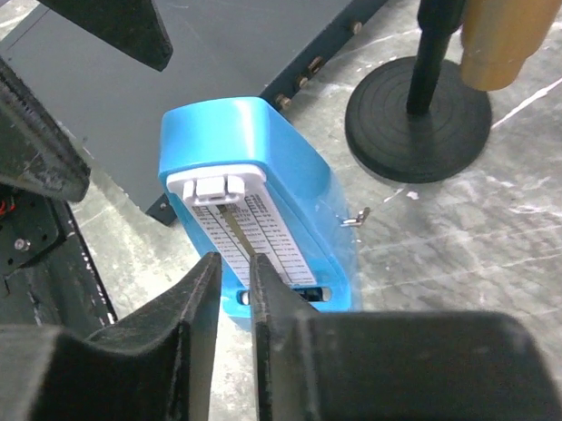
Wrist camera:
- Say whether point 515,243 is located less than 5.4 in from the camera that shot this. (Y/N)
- N
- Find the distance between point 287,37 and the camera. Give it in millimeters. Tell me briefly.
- Along the camera's viewing axis, point 287,37 is 327 mm out.
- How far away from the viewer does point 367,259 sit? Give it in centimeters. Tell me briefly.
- Point 367,259 sits 30.2 cm from the camera.
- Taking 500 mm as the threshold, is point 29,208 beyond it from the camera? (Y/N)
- N
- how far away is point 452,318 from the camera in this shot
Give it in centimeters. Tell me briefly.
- Point 452,318 has a depth from the camera of 3.5 cm.
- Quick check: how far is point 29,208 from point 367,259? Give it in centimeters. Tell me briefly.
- From point 29,208 to point 367,259 it is 31.7 cm.
